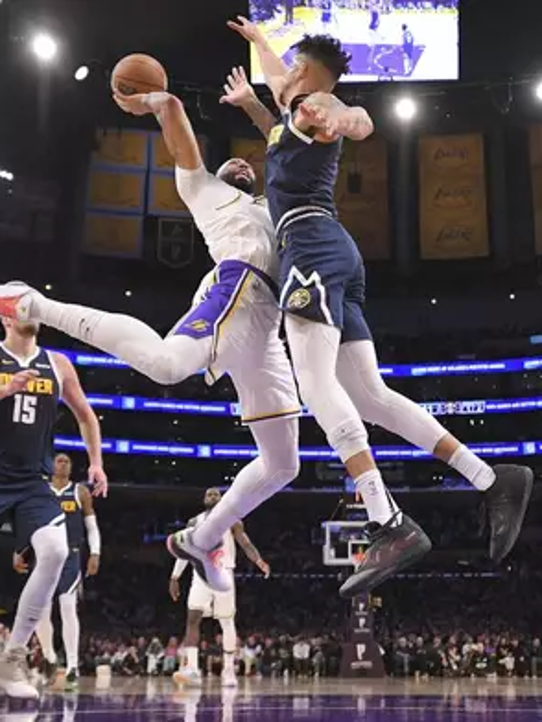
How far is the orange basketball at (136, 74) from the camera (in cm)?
514.8
